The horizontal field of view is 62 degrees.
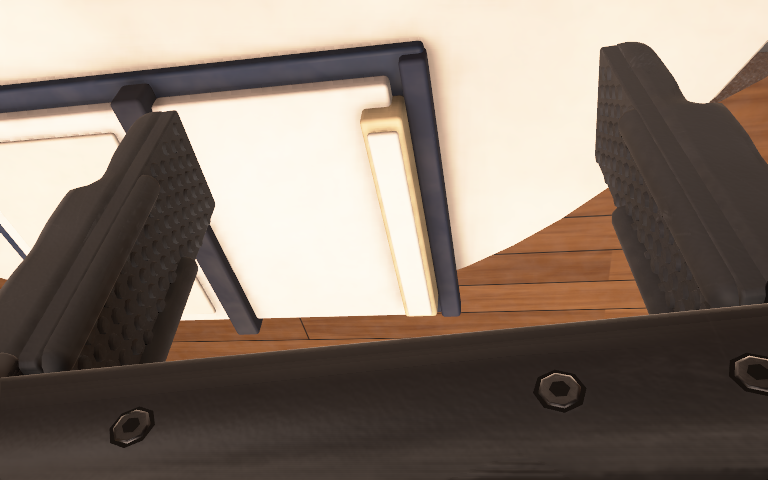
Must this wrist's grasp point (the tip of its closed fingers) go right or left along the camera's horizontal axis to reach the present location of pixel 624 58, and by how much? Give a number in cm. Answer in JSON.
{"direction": "right", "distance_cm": 4.7}

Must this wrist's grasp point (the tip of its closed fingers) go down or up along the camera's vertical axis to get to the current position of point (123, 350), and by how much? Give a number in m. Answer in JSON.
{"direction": "down", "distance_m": 0.045}

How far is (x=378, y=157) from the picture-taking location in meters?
0.534

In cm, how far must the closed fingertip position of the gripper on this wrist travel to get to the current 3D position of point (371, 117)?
37.5

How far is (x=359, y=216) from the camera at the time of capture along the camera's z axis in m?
0.620

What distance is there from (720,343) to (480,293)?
6.148 feet

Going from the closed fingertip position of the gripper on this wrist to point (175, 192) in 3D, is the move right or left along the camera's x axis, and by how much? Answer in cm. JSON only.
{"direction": "left", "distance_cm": 4.8}

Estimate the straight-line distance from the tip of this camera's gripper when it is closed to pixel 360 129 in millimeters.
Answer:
400

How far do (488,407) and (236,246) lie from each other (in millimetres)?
630

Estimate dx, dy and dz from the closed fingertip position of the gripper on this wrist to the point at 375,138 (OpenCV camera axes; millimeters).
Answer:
(-8, -57, 369)

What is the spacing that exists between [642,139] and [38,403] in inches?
3.81

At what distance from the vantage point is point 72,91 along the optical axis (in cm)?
56.8

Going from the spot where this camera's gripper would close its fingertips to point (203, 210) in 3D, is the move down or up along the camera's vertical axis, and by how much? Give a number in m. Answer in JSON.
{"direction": "down", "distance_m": 0.018}

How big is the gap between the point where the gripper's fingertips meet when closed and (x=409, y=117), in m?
0.397

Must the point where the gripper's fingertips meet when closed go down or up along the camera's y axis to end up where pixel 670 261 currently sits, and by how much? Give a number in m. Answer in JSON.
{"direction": "down", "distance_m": 0.029}

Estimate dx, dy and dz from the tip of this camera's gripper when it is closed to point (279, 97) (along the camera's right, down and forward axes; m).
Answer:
(-0.087, -0.092, 0.378)

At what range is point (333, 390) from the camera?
66mm

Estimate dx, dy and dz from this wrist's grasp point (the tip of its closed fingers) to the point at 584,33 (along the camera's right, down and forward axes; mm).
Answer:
(153, -134, 344)

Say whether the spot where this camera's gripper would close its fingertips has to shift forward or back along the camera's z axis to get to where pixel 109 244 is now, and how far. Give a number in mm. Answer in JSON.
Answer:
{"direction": "back", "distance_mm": 40}

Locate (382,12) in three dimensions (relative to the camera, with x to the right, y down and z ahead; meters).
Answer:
(-0.001, -0.177, 0.499)
